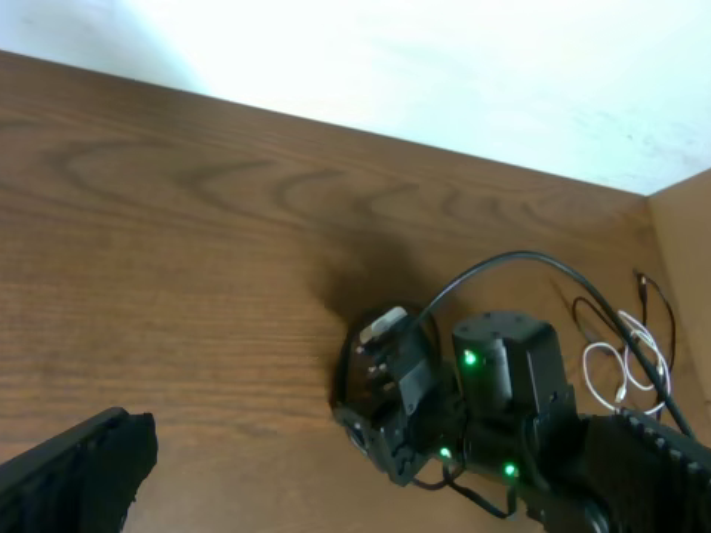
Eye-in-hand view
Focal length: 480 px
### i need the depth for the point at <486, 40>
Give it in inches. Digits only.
19.2

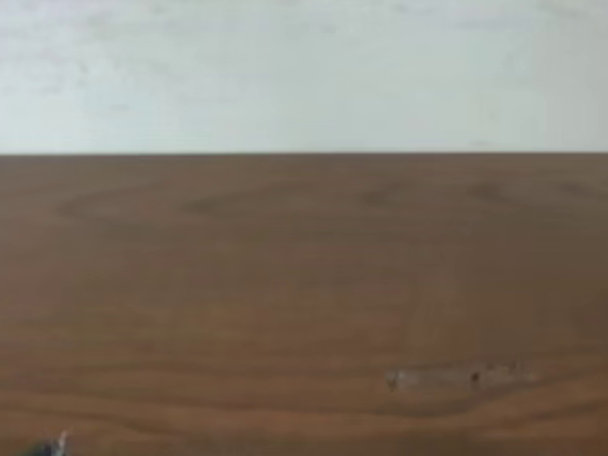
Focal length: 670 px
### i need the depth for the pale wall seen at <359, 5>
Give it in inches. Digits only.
22.3

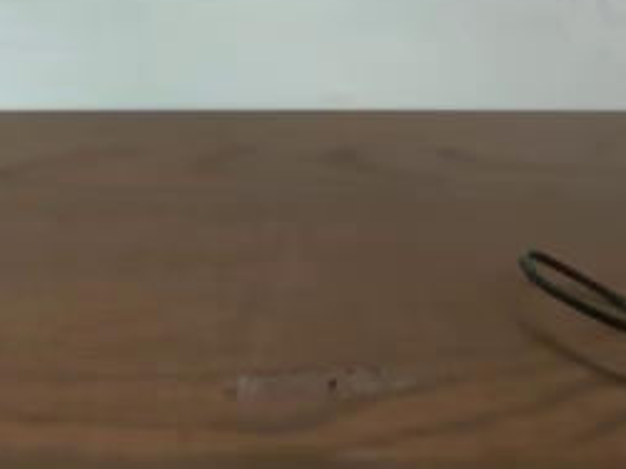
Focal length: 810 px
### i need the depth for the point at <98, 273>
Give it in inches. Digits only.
16.6

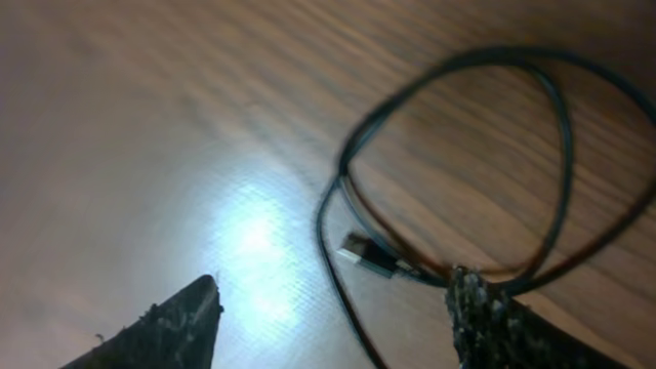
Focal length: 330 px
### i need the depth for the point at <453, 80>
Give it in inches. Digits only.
6.7

